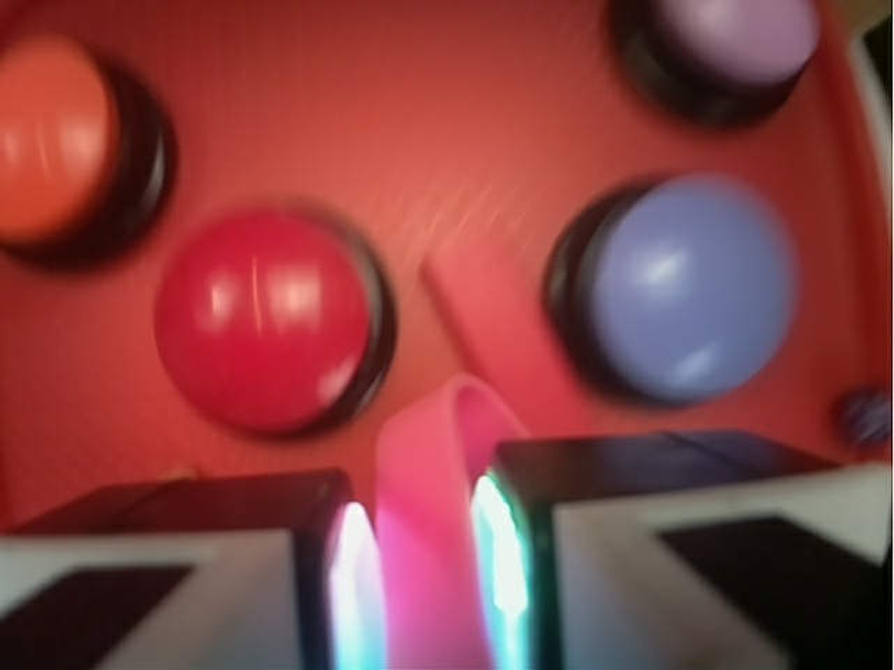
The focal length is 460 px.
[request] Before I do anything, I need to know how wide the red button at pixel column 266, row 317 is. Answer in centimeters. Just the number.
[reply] 7.2
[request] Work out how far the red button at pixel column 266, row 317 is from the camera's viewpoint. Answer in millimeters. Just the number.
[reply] 144
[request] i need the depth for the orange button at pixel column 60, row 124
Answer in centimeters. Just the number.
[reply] 14.1
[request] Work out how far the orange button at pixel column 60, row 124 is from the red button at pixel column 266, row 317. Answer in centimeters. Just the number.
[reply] 9.7
